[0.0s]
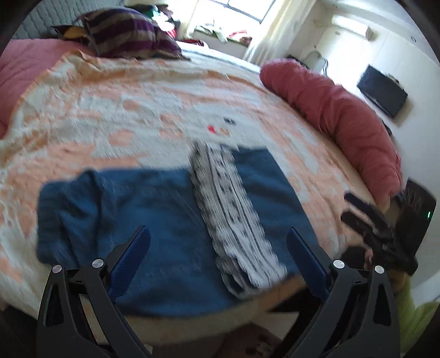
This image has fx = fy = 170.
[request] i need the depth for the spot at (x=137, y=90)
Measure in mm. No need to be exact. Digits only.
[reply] 369
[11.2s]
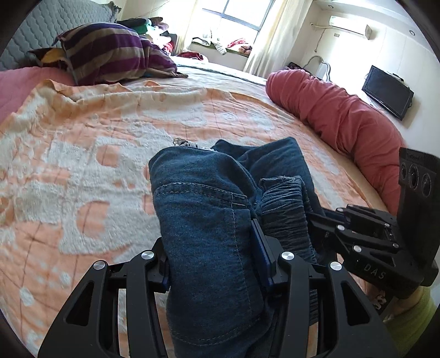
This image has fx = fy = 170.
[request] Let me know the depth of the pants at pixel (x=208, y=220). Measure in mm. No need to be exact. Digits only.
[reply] 102
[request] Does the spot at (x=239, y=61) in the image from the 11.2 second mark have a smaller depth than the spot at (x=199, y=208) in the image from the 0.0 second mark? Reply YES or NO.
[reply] NO
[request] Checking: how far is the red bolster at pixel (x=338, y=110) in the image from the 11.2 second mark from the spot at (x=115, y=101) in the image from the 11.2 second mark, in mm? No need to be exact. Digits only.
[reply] 814
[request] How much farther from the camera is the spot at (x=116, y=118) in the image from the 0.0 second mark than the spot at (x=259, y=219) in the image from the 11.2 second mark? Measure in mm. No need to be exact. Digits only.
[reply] 157
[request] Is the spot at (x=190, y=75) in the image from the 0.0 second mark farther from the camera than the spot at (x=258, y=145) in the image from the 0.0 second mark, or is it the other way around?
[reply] spot at (x=190, y=75) in the image from the 0.0 second mark
